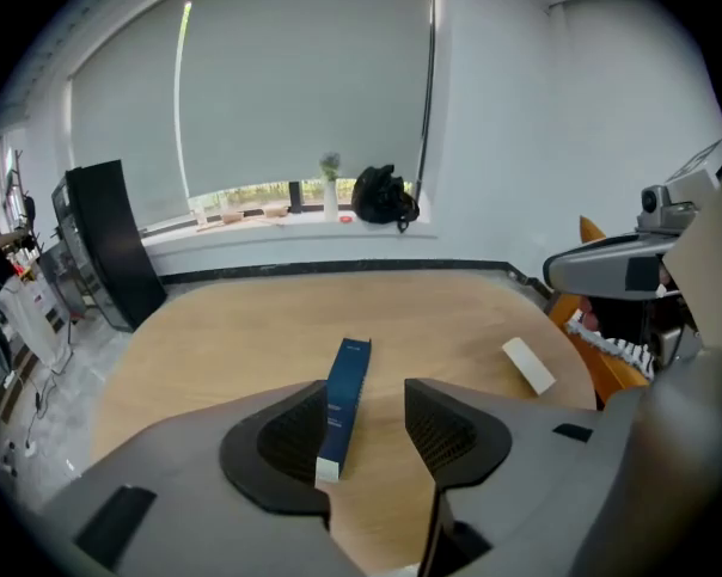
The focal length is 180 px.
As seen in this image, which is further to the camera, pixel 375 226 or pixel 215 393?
pixel 375 226

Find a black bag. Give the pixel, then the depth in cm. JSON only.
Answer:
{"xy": [386, 197], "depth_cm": 96.0}

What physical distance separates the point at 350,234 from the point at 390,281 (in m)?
0.806

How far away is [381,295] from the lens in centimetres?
38.2

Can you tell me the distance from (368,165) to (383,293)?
108.8cm

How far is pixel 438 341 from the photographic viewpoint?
0.935ft

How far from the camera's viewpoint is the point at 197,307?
329 mm

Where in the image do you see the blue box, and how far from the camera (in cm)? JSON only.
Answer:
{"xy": [343, 403], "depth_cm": 18.8}

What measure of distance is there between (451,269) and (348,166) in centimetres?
110.5

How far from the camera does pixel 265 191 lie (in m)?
1.196

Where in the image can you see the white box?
(527,366)

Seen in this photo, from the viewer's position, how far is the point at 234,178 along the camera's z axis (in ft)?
3.225

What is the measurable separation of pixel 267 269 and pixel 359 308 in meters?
1.125

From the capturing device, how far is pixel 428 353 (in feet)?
0.871

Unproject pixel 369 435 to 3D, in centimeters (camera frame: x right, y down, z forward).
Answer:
(1.0, 16.8, 17.2)

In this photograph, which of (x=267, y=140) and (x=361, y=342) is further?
(x=267, y=140)

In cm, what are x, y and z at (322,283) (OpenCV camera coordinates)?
(-9.0, -1.1, 41.3)

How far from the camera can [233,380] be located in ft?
0.697

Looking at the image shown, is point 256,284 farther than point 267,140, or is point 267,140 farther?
point 267,140

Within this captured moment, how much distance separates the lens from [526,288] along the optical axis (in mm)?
1233
